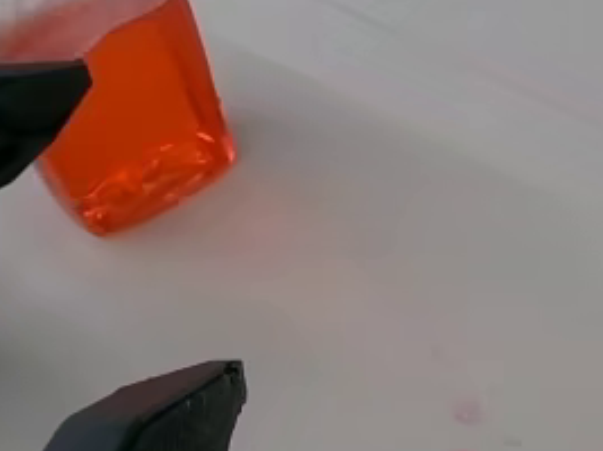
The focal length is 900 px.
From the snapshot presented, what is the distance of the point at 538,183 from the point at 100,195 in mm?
127

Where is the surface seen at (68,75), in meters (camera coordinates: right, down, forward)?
(-0.054, -0.035, 0.229)

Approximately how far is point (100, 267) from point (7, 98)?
71mm

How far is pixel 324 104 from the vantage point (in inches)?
12.15

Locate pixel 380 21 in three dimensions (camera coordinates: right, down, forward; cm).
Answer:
(3.0, -7.5, 33.8)

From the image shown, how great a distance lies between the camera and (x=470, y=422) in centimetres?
20.6

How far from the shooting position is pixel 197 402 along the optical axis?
0.090 meters

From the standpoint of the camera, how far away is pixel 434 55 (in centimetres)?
31.6

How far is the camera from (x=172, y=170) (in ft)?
0.921

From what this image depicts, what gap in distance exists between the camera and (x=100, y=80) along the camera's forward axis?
0.829 ft

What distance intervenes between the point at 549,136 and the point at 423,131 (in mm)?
41

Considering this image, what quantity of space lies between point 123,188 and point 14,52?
53 mm

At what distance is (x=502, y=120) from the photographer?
0.282 m

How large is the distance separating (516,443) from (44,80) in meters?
0.139

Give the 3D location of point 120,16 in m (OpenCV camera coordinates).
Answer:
(-0.045, -0.054, 0.248)

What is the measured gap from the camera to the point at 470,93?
0.295 metres

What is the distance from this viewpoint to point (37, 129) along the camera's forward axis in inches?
8.97
